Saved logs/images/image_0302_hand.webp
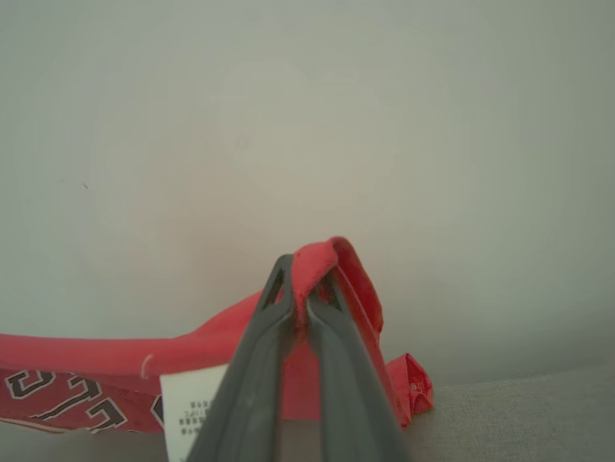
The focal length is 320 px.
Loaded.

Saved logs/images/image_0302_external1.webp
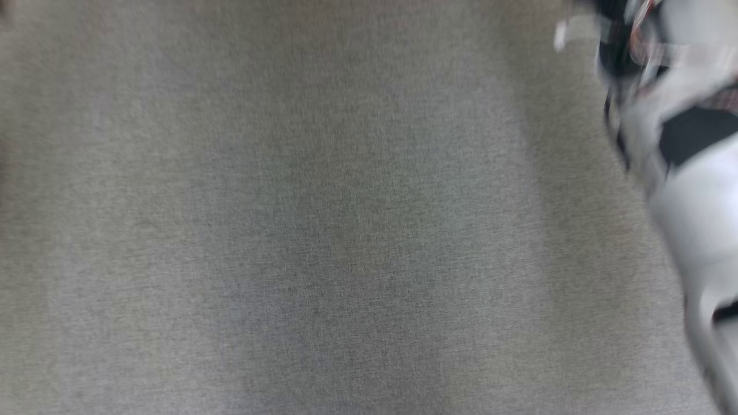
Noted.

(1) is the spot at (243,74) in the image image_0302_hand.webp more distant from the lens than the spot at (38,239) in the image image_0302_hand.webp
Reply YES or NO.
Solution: NO
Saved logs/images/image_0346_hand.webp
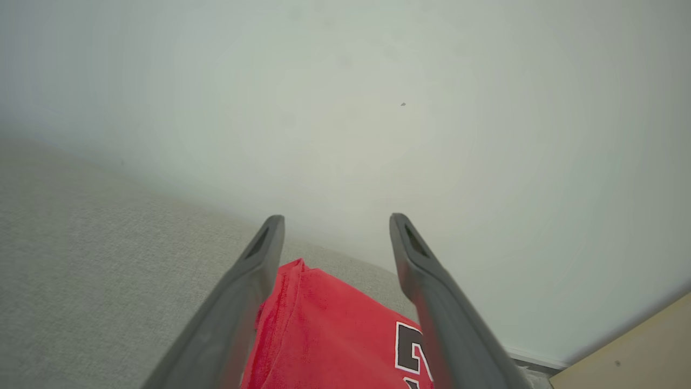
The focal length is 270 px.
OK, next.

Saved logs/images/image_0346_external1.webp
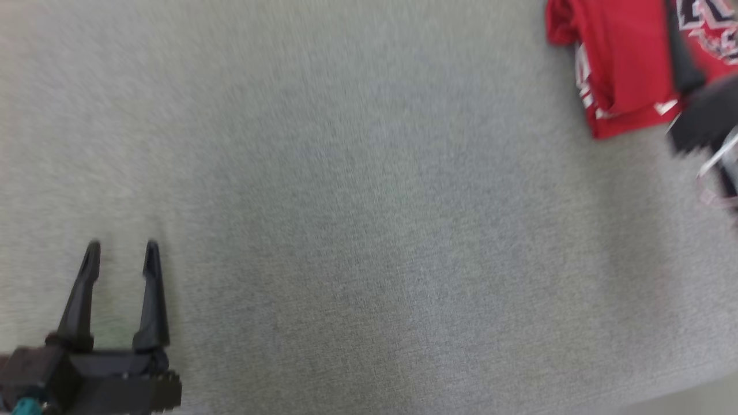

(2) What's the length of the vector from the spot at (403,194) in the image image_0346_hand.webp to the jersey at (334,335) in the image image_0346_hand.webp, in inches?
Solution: 13
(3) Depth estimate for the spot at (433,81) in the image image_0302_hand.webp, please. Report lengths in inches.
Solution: 11
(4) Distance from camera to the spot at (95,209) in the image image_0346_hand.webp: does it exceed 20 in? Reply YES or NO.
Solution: NO
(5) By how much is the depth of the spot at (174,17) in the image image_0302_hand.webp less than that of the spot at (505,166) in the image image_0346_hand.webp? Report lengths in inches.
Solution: 6
